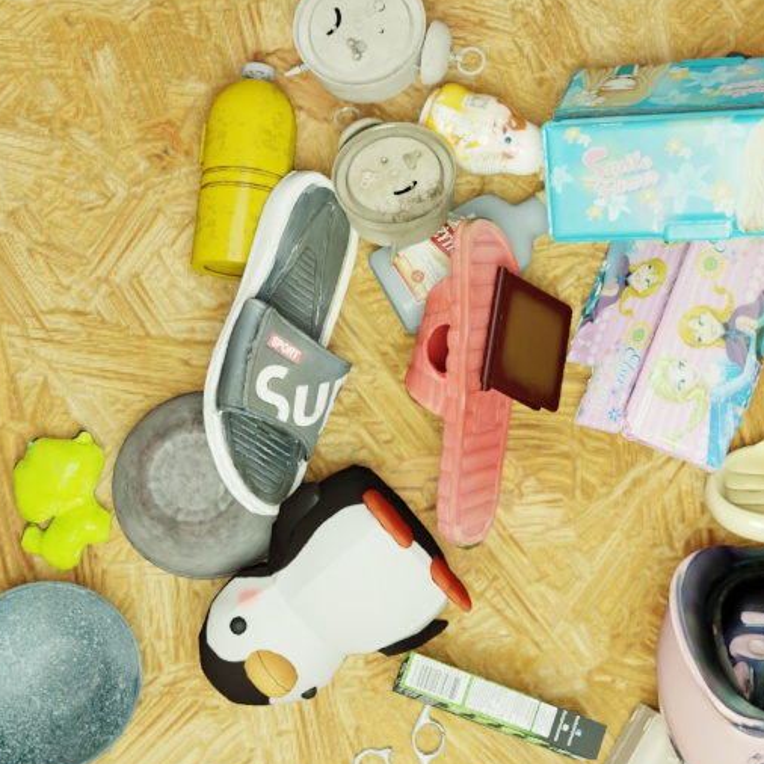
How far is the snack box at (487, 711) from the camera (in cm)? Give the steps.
Endpoints: (398, 669), (601, 747)
True size: about 15.7 cm
Size in the image = sqrt((601 - 398)^2 + (747 - 669)^2) = 217 px
Focal length: about 1390 px
Depth = focal length * true size / size in the image = 1390 * 15.7 / 217 = 100.6 cm
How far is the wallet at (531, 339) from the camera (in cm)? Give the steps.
Endpoints: (536, 286), (519, 402)
True size: about 8.8 cm
Size in the image = sqrt((536 - 519)^2 + (402 - 286)^2) = 117 px
Depth = focal length * true size / size in the image = 1390 * 8.8 / 117 = 104.5 cm
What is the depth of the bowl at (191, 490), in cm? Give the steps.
Endpoints: (139, 420), (231, 576)
True size: about 13.4 cm
Size in the image = sqrt((231 - 139)^2 + (576 - 420)^2) = 181 px
Depth = focal length * true size / size in the image = 1390 * 13.4 / 181 = 102.9 cm
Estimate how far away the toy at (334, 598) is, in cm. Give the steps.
Endpoints: (204, 674), (429, 531)
True size: about 19.4 cm
Size in the image = sqrt((429 - 204)^2 + (674 - 531)^2) = 267 px
Depth = focal length * true size / size in the image = 1390 * 19.4 / 267 = 101.0 cm
